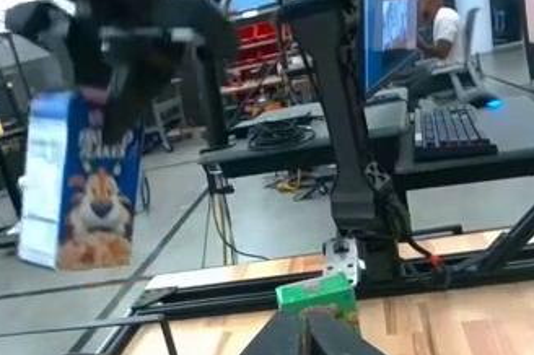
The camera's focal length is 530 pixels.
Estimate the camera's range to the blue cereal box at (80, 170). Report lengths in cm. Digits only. 36.0
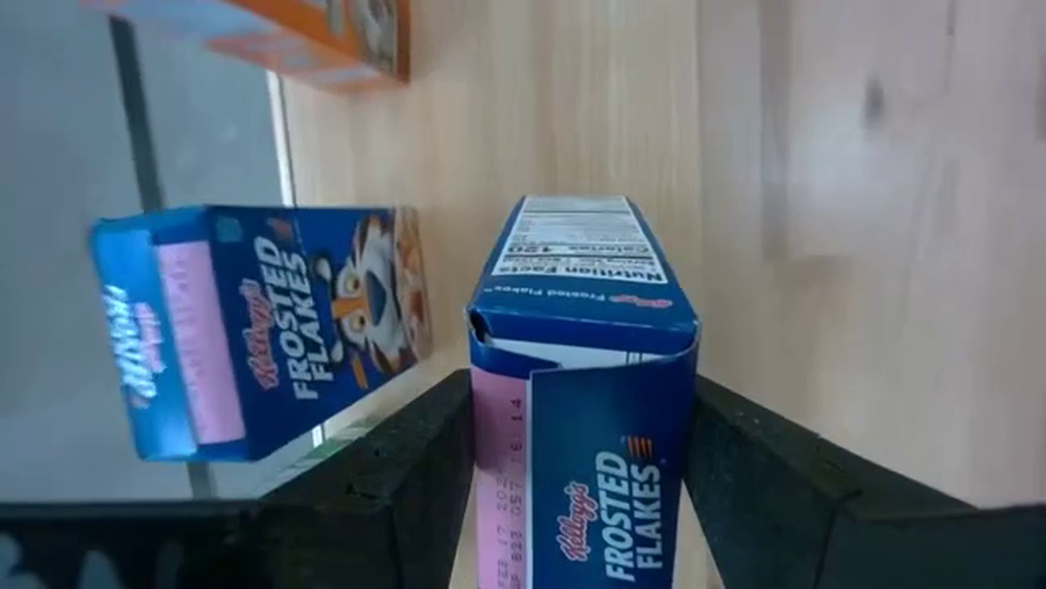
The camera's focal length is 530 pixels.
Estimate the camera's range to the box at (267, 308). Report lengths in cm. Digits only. 15.5
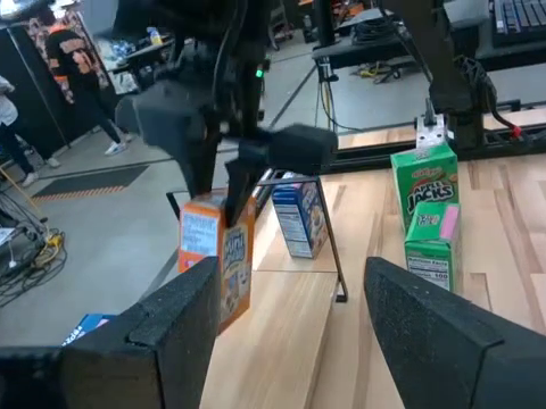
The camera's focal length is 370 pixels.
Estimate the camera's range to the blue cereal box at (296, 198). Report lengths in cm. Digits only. 49.7
